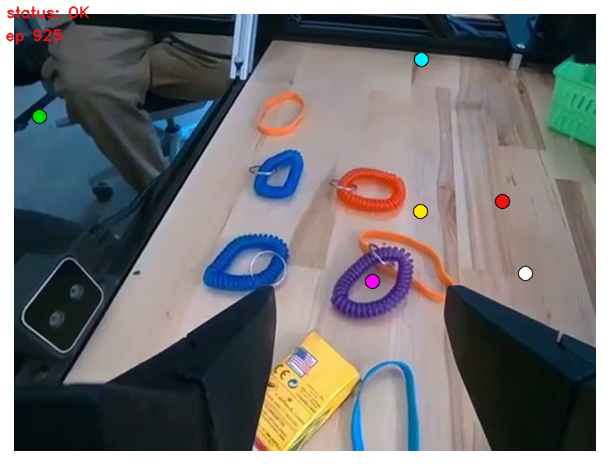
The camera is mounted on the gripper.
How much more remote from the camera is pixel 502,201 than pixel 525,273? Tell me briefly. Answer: Estimated 4.7 cm.
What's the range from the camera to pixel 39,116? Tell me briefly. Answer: It's roughly 178.8 cm from the lens.
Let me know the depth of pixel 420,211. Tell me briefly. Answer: Pixel 420,211 sits about 30.9 cm away.
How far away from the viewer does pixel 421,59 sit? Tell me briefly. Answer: I'd say 47.9 cm.
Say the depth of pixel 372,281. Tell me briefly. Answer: I'd estimate 26.7 cm.
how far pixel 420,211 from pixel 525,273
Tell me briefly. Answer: Best guess: 8.8 cm.
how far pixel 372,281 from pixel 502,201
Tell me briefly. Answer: The distance is about 13.8 cm.
